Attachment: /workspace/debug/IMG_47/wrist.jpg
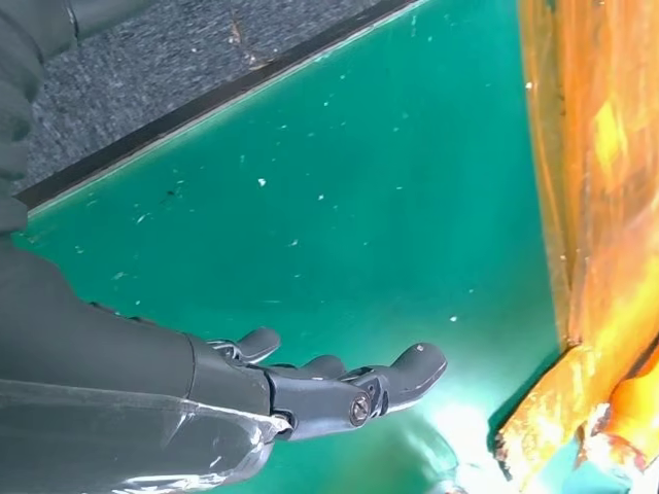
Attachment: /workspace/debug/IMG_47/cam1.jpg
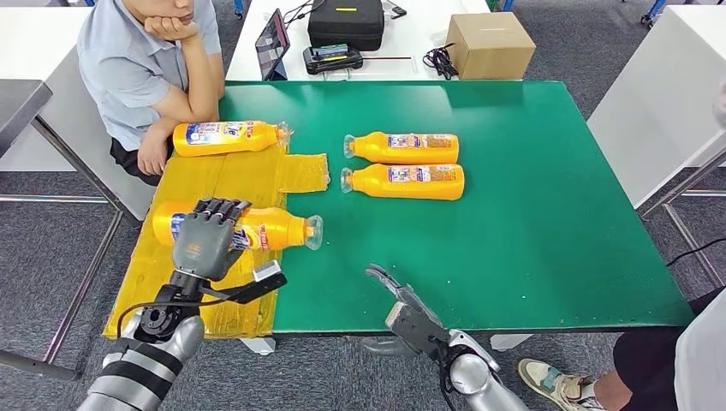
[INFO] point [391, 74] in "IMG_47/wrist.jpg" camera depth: 22.0 cm.
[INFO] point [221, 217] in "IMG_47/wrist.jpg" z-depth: 19.4 cm.
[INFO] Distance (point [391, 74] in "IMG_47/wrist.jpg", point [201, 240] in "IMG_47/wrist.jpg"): 12.2 cm.
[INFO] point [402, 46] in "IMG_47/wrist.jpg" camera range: 21.8 cm.
